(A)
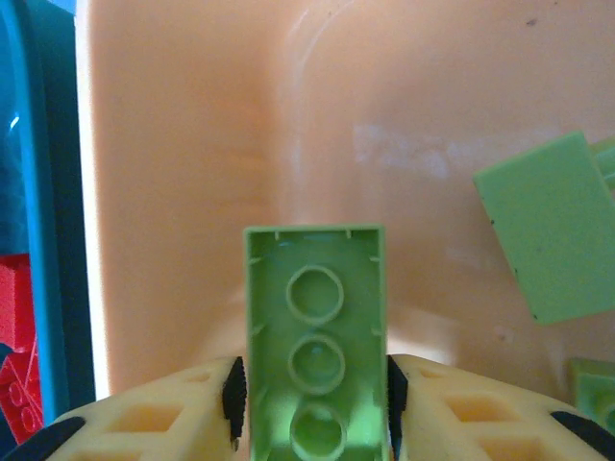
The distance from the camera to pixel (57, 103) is 10 cm.
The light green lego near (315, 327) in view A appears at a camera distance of 9 cm.
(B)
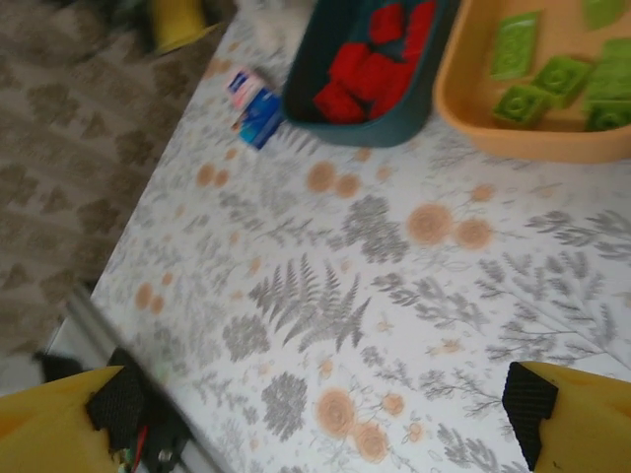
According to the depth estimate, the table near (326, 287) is 40 cm from the camera.
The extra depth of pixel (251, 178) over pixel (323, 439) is 17 cm.
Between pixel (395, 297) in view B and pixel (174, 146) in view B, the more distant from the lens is pixel (174, 146) in view B.
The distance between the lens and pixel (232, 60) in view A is 11 cm.
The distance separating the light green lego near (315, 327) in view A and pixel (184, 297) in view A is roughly 4 cm.
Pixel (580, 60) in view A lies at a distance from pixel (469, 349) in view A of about 8 cm.
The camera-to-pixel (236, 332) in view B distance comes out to 45 cm.
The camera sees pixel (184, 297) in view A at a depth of 10 cm.
